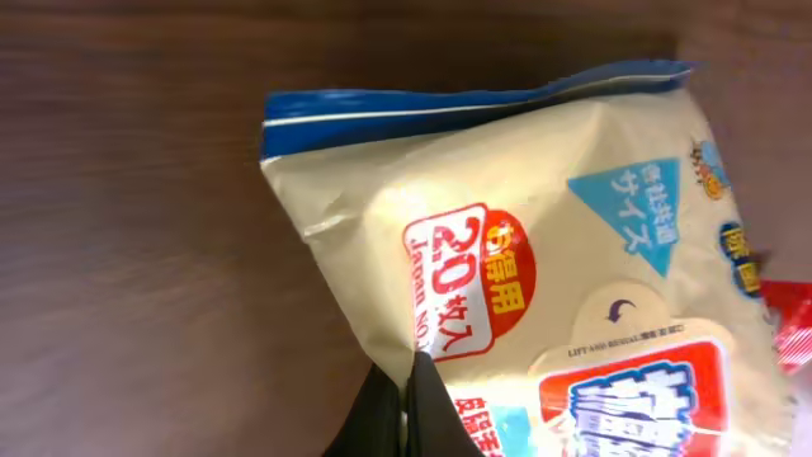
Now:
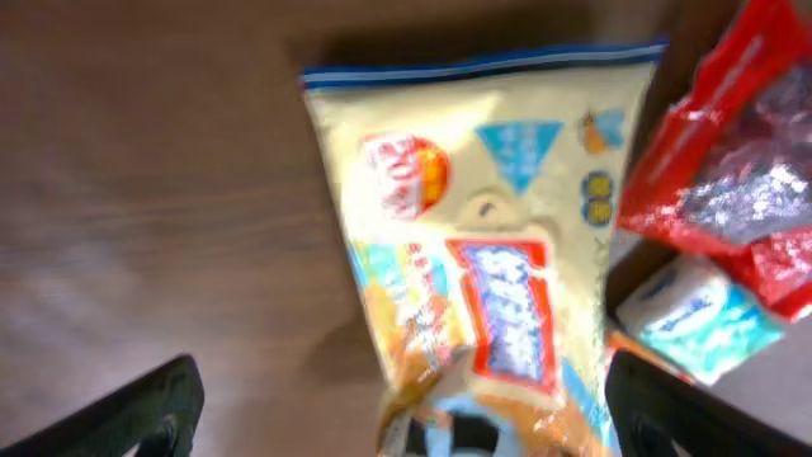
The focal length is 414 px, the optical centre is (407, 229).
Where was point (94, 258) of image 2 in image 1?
out of view
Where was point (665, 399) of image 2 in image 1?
on the gripper
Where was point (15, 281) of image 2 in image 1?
out of view
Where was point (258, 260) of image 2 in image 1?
out of view
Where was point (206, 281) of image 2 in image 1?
out of view
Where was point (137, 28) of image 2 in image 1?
out of view
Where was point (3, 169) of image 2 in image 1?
out of view
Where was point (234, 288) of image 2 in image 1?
out of view
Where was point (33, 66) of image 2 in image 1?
out of view
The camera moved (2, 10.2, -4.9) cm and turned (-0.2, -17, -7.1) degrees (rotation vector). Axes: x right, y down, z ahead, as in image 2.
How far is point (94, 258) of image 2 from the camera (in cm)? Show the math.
Same point in image 1: out of view, so can't triangulate
Estimated depth: about 19.6 cm
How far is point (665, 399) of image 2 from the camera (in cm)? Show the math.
Same point in image 1: it moves with the camera, so can't triangulate
Estimated depth: about 7.5 cm
